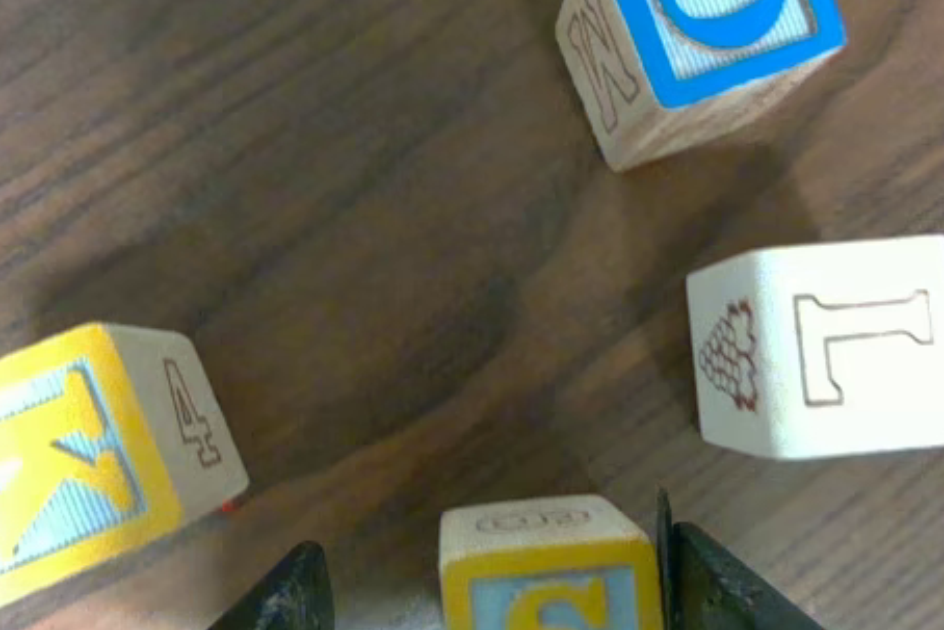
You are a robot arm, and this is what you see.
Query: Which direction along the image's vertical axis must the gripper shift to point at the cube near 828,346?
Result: Up
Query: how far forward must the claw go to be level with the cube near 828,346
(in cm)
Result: 1.6 cm
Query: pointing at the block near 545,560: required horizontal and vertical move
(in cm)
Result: 0.9 cm to the right and 0.7 cm up
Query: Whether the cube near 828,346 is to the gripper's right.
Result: Yes
